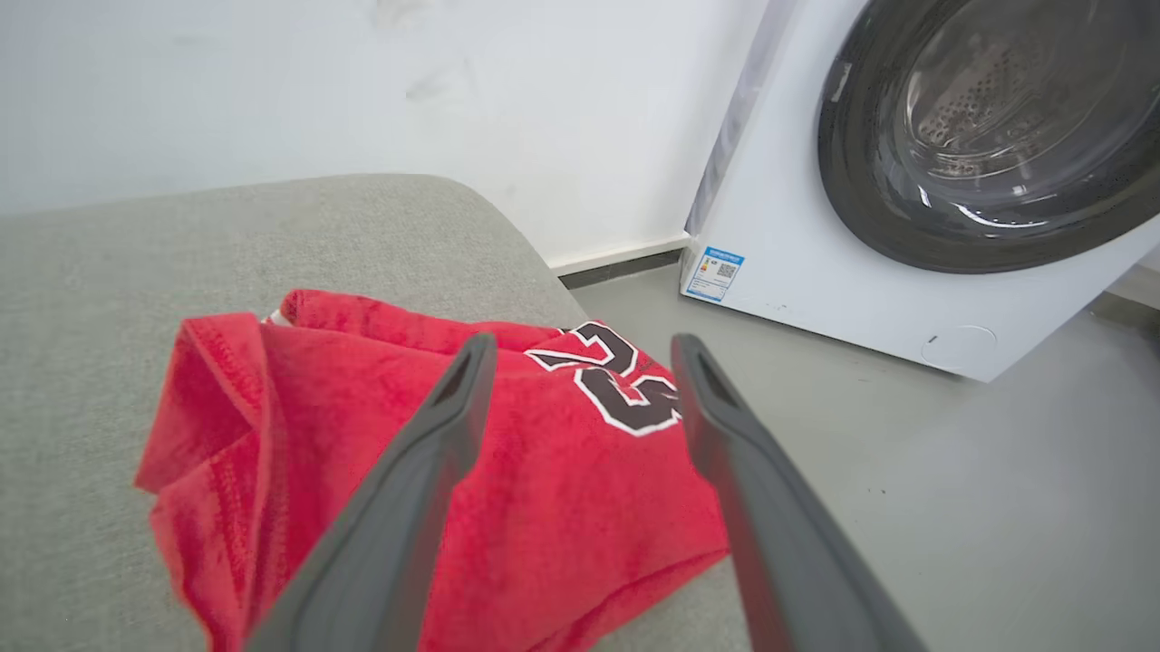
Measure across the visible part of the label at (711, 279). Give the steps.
Physical size ≈ 9.8 cm
Edges: (703, 297), (726, 251)
Apparent size = √((726 - 703)² + (297 - 251)²) = 51 px
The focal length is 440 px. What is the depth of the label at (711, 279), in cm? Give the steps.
Depth = focal length · physical size / apparent size = 440 · 9.8 / 51 = 84.5 cm
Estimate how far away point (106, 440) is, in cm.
16.7
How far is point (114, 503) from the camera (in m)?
0.152
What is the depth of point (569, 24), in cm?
52.8
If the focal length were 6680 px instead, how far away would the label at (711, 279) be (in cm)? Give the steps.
Depth = focal length · physical size / apparent size = 6680 · 9.8 / 51 = 1283.6 cm
